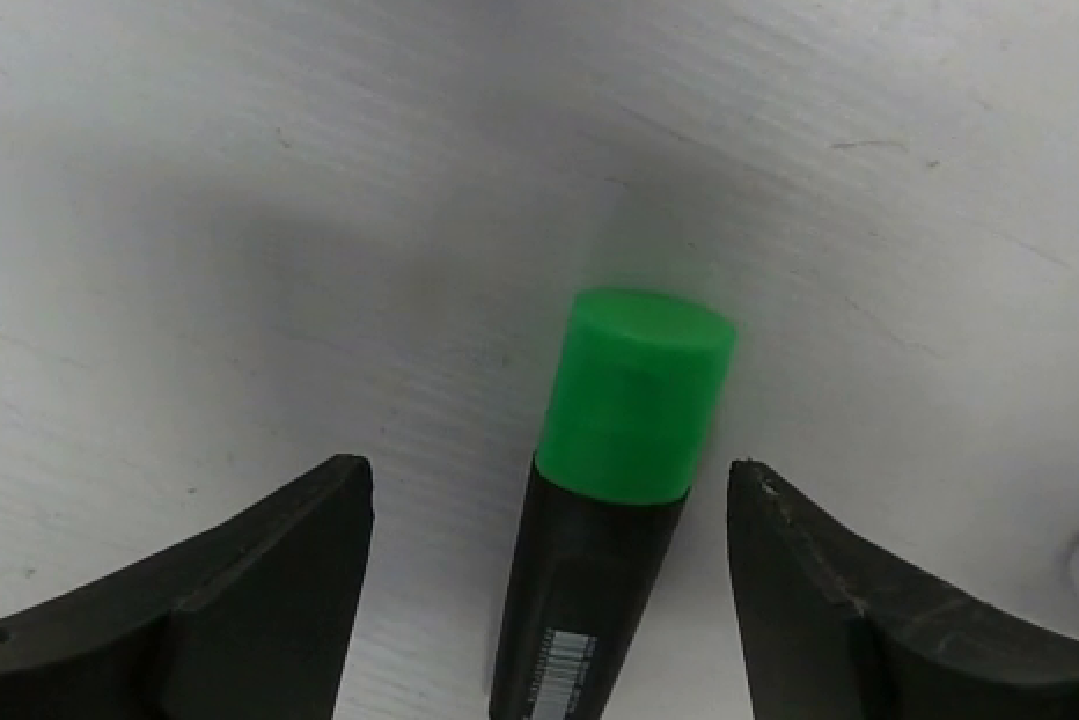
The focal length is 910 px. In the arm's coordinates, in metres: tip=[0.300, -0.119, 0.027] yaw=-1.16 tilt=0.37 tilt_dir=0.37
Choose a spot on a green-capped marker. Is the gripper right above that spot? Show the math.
Green-capped marker: at (596, 531)
Going straight down, the gripper lands at: (545, 468)
Error right in the image ~ 0.009 m
Error up in the image ~ -0.012 m
Image right, in the arm's axes = (cos(yaw), sin(yaw)) = (cos(-1.16), sin(-1.16)) = (0.399, -0.917)
Image up, in the arm's axes = (-sin(yaw), cos(yaw)) = (0.917, 0.399)
Move = error right * image right + error up * image up = 0.009 * (0.399, -0.917) + (-0.012) * (0.917, 0.399) = (-0.007, -0.013) m
Goal = tip + move = (0.300, -0.119) + (-0.007, -0.013) = (0.293, -0.132) m
Distance to move = sqrt((-0.007)**2 + (-0.013)**2) = 0.015 m
Lined up (within 0.02 m)? 0.015 < 0.02, so yes
